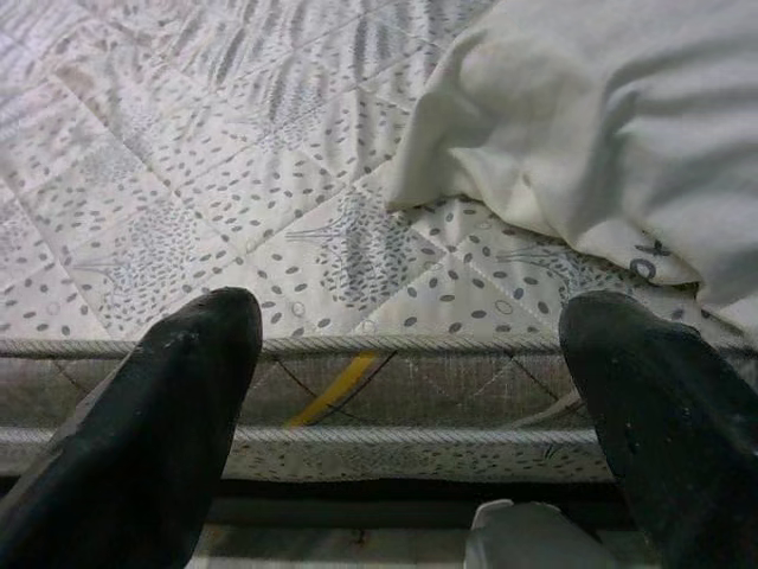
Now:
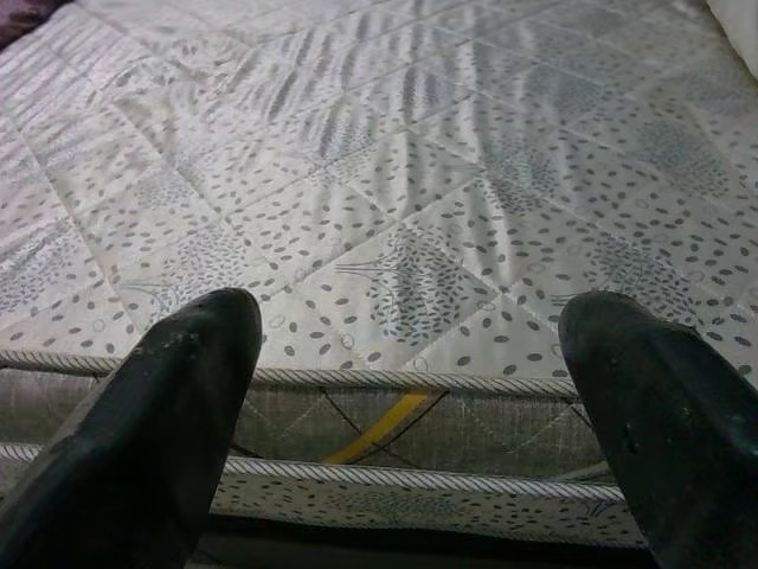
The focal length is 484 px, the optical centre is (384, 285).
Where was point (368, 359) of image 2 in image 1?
[319, 326]
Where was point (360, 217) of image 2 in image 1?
[310, 183]
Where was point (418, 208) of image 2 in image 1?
[368, 170]
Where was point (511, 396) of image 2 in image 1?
[456, 353]
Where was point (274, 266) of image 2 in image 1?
[225, 238]
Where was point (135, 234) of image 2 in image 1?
[84, 213]
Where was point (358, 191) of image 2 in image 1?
[308, 156]
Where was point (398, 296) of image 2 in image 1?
[347, 262]
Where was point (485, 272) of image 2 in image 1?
[432, 232]
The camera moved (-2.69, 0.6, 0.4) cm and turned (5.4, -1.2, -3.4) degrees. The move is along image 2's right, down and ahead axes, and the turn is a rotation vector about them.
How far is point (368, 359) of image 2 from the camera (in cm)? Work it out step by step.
Match in image 1: (319, 326)
Lens distortion: small
Without the rotation = (319, 326) rotated by (-5.4, 1.2, 3.4) degrees = (325, 369)
Shift in x = 325 - 368 = -43 px
Pixels from centre = 325 - 384 = -59 px
Depth = (focal length · move right - pixels from centre · move ahead) / shift = (484 · (-2.69) - (-59) · 0.4) / (-43) = (-1301.96 - (-23.6)) / (-43) = -1278.36 / (-43) = 29.7 cm
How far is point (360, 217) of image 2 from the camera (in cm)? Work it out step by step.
Match in image 1: (310, 183)
Lens distortion: small
Without the rotation = (310, 183) rotated by (-5.4, 1.2, 3.4) degrees = (326, 226)
Shift in x = 326 - 360 = -34 px
Pixels from centre = 326 - 384 = -58 px
Depth = (focal length · move right - pixels from centre · move ahead) / shift = (484 · (-2.69) - (-58) · 0.4) / (-34) = (-1301.96 - (-23.2)) / (-34) = -1278.76 / (-34) = 37.6 cm
